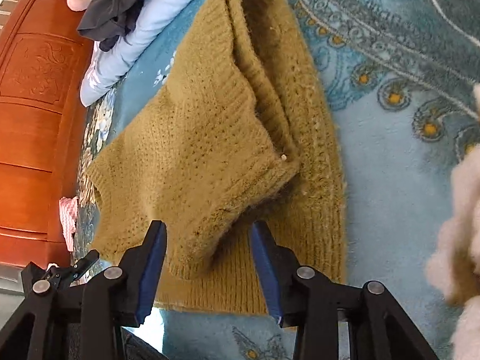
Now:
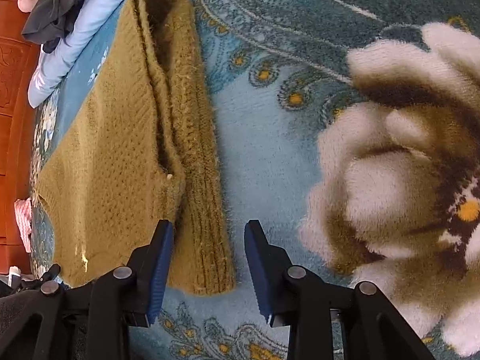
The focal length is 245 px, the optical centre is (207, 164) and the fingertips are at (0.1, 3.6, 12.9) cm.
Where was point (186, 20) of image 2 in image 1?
[292, 23]
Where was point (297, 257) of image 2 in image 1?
[419, 290]
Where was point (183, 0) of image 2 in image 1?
[283, 1]
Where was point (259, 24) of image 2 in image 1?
[381, 40]
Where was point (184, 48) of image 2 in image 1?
[300, 54]
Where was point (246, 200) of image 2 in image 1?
[375, 234]
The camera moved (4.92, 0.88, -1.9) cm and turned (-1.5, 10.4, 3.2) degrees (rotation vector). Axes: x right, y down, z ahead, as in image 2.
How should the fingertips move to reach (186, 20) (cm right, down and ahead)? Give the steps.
In image 1: (292, 23)
Lens distortion: too large to triangulate
Estimated depth ≈ 18.3 cm
Right of the camera ≈ -1.8 cm
Down from the camera ≈ -12.4 cm
Offset = (right, down, depth) − fingertips = (-1.8, -12.4, 18.3) − (0.1, 3.6, 12.9) = (-1.9, -16.0, 5.4) cm
Would closing now pinch that exact spot? no
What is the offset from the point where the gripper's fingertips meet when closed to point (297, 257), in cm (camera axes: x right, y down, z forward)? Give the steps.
In image 1: (419, 290)
Lens distortion: too large to triangulate
Estimated depth ≈ 11.2 cm
Right of the camera ≈ 4.6 cm
Down from the camera ≈ 4.7 cm
Offset = (right, down, depth) − fingertips = (4.6, 4.7, 11.2) − (0.1, 3.6, 12.9) = (4.5, 1.1, -1.7) cm
Would closing now pinch that exact spot? maybe
